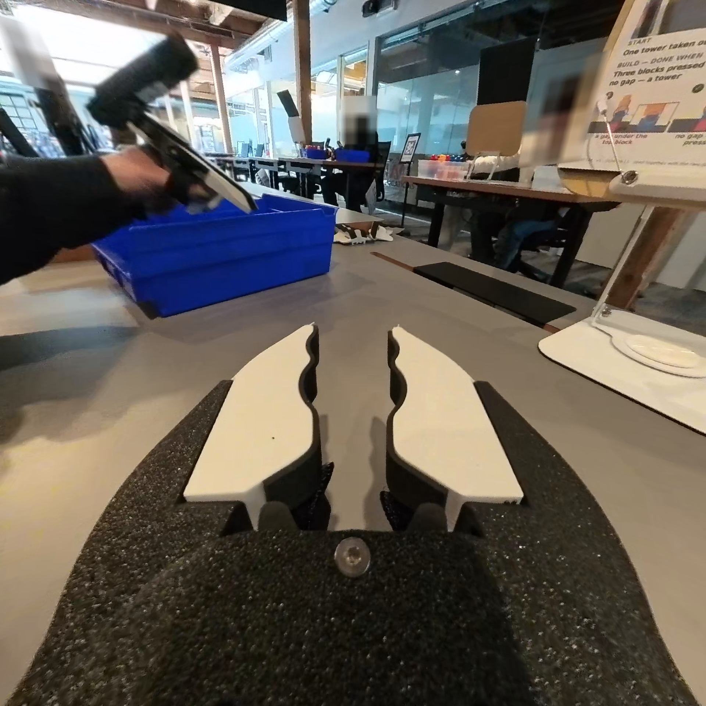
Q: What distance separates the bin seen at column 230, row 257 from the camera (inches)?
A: roughly 14.5 in
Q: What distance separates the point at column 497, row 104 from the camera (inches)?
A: roughly 62.0 in
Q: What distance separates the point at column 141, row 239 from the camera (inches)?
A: roughly 11.5 in
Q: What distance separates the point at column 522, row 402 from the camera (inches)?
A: roughly 10.1 in
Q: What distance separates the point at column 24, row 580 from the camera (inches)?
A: roughly 5.3 in
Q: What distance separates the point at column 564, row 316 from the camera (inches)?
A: roughly 16.2 in
